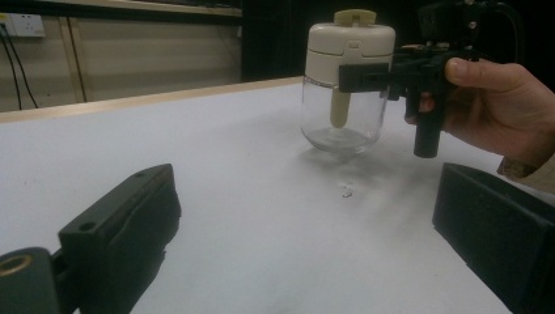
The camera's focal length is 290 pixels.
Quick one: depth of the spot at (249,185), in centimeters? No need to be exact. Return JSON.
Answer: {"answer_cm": 27}
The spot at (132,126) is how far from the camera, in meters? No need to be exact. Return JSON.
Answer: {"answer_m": 0.34}
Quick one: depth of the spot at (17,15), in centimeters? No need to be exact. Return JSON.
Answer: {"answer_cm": 101}
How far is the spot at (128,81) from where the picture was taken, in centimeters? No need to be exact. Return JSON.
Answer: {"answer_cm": 142}
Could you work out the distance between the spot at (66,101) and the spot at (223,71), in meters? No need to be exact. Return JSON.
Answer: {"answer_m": 0.88}
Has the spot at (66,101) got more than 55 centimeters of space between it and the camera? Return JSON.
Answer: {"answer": true}
